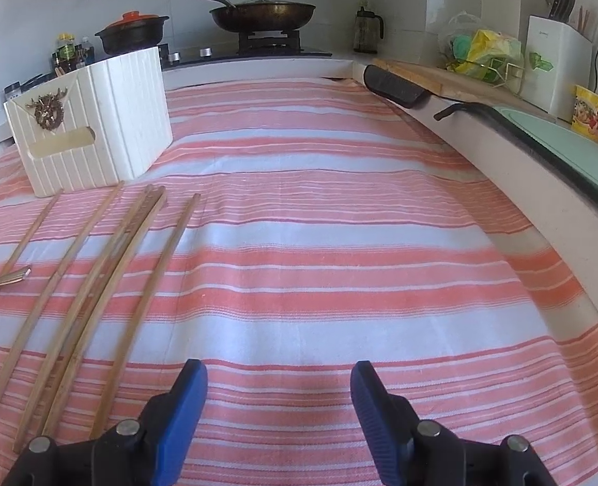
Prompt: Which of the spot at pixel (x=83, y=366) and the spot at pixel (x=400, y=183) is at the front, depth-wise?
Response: the spot at pixel (x=83, y=366)

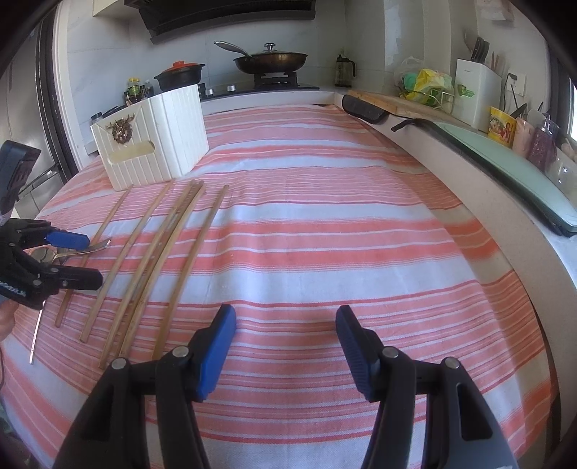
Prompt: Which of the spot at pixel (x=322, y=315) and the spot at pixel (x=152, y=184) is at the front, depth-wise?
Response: the spot at pixel (x=322, y=315)

